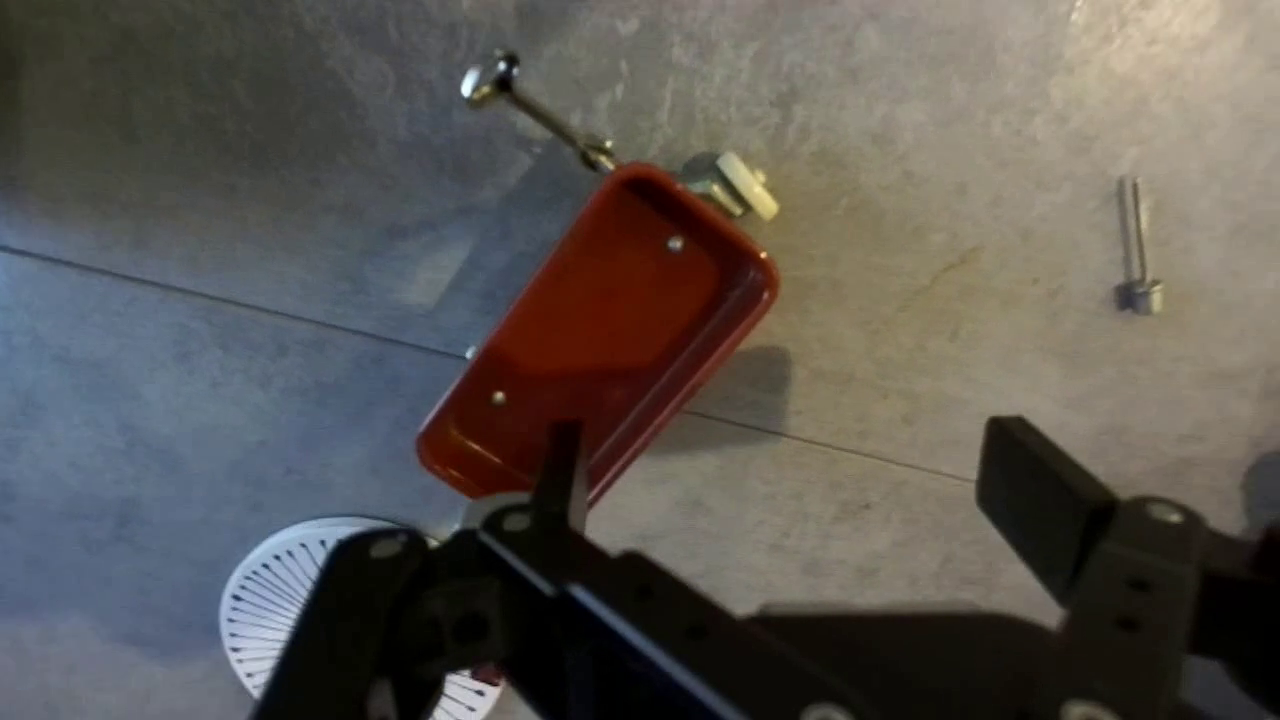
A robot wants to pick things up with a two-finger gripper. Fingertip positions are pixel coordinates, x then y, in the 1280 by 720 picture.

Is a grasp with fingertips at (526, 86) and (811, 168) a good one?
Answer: No

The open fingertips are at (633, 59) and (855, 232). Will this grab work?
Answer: No

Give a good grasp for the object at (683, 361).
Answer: [[495, 256], [697, 404]]

